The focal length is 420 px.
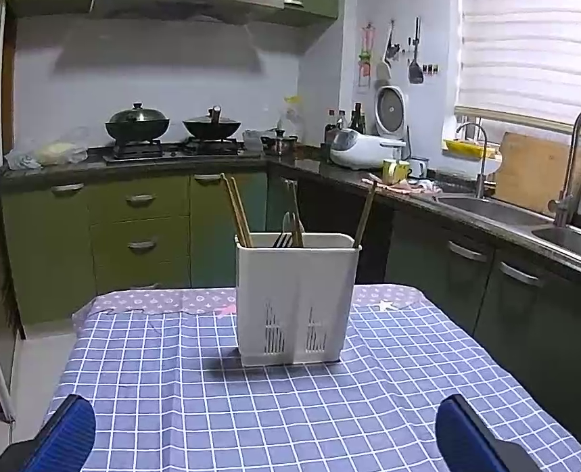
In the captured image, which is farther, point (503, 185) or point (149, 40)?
point (149, 40)

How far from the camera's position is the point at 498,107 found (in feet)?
5.15

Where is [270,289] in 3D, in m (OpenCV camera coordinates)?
(-0.023, 0.061, 0.474)

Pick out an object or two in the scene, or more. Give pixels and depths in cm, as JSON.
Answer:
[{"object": "darker group", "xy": [292, 224], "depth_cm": 51.2}, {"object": "white utensil caddy", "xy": [297, 301], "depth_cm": 48.6}]

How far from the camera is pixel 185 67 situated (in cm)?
222.2

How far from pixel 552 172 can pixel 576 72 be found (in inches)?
16.51

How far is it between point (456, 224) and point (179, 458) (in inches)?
38.15

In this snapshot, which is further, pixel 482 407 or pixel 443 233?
pixel 443 233

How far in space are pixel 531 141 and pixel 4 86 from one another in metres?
2.35

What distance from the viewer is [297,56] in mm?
2544

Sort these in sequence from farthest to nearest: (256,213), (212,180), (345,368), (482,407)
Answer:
(256,213) > (212,180) > (345,368) > (482,407)

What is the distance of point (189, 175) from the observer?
73.50 inches

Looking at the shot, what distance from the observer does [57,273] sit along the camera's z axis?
5.496 ft

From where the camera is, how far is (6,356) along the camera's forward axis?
1308mm

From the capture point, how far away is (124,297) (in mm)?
665

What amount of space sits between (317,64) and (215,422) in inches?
93.44

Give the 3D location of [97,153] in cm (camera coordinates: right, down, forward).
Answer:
(-98.2, -44.5, 195.5)

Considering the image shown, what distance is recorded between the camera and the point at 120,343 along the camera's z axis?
0.53 metres
